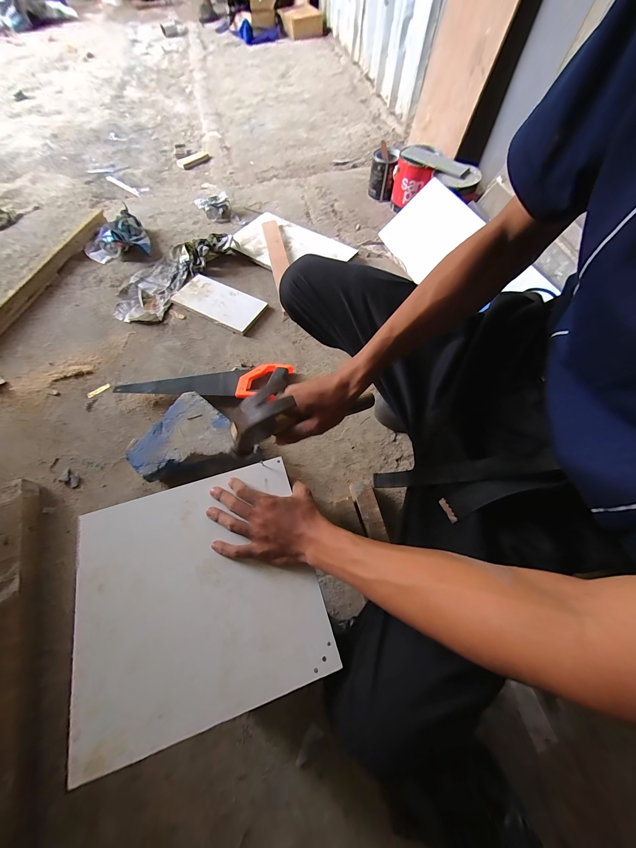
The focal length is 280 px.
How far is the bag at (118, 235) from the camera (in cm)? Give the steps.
Edge pixels: (90, 259), (139, 221)
Real span ≈ 21.4 cm
Span in the image = √((139 - 90)² + (259 - 221)²) = 62 px
Depth = focal length × real span / span in the image = 280 × 21.4 / 62 = 96.6 cm
